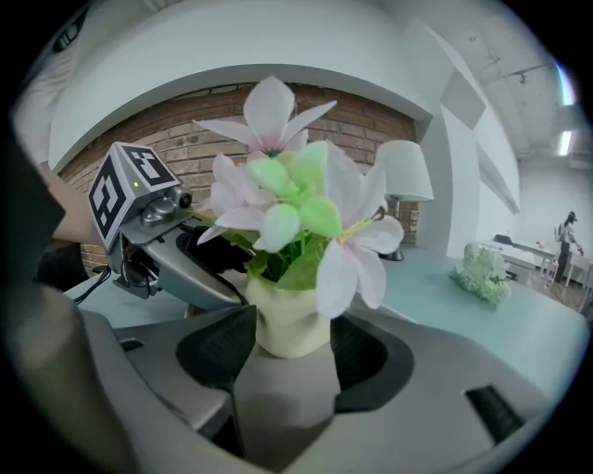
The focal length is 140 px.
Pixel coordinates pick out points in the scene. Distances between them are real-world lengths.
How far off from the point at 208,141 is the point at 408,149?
0.650 m

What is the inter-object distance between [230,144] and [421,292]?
68.8 cm

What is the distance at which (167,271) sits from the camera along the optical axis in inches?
3.22

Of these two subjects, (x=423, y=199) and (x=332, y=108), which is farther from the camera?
(x=332, y=108)

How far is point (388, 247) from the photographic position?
6.9 centimetres

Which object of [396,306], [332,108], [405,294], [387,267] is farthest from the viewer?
[332,108]

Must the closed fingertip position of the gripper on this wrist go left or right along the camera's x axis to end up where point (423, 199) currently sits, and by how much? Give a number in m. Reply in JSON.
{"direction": "right", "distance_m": 0.363}

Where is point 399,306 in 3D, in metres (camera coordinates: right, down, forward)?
(0.164, 0.113, 0.176)

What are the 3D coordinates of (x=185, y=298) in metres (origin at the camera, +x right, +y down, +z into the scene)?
(-0.086, 0.049, 0.087)

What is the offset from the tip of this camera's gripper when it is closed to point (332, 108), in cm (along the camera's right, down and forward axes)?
(15.3, -56.4, 33.0)

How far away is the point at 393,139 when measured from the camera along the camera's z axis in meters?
0.485

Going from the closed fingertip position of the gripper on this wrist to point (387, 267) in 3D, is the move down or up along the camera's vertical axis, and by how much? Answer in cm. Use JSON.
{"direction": "down", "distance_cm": 3.1}

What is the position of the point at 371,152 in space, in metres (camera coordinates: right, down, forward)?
(0.314, -0.349, 0.490)

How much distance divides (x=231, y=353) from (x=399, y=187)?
42.1 cm

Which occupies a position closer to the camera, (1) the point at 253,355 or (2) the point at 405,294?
(1) the point at 253,355

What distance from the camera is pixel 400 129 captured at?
0.475 m

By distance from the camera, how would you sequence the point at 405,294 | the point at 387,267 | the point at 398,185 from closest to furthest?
the point at 405,294, the point at 398,185, the point at 387,267

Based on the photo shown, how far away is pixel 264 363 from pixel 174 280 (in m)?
0.107

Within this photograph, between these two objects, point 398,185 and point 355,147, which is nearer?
point 398,185

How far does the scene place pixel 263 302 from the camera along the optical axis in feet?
0.329

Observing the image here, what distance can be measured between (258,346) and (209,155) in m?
0.581

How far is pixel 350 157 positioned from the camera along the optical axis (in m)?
0.487

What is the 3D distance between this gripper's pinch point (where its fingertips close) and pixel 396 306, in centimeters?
18.9

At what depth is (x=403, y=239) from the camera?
22.86 inches

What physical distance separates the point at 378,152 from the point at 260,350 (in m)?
0.525

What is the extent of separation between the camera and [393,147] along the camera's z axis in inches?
11.85

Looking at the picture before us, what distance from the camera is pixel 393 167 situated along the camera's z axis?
0.305 metres
